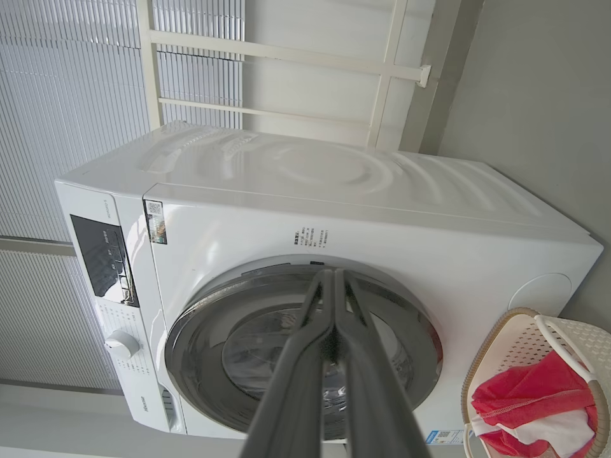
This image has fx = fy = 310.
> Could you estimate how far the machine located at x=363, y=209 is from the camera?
Depth: 464 mm.
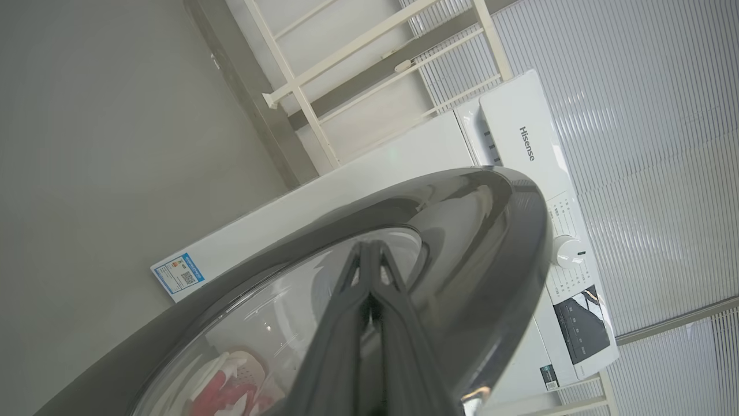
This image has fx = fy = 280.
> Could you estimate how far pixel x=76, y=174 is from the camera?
Depth: 524 mm.
